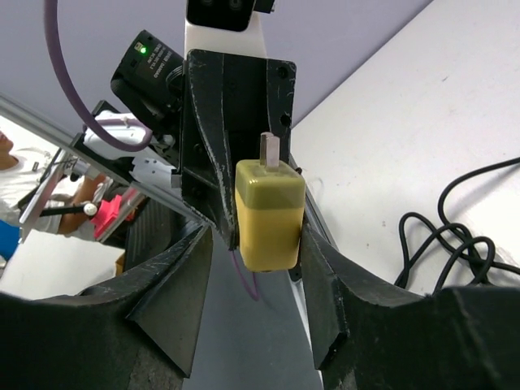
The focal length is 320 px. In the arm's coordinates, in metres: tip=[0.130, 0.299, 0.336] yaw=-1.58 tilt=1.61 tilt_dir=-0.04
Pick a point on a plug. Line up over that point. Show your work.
Plug: at (270, 214)
Where the gripper would land: (255, 232)
Gap right in the picture ≈ 0.014 m
Gap up in the picture ≈ 0.000 m
Picture right, in the arm's axes = (cos(yaw), sin(yaw)) = (cos(-1.58), sin(-1.58)) = (-0.009, -1.000)
Picture up, in the arm's axes = (-sin(yaw), cos(yaw)) = (1.000, -0.009)
Move = gap right × picture right + gap up × picture up = 0.014 × (-0.009, -1.000) + 0.000 × (1.000, -0.009) = (0.000, -0.014) m
Goal = tip + move = (0.130, 0.299) + (0.000, -0.014) = (0.130, 0.285) m
Distance to move = √(0.000² + (-0.014)²) = 0.014 m
Already lined up (within 0.02 m)? 0.014 < 0.02, so yes
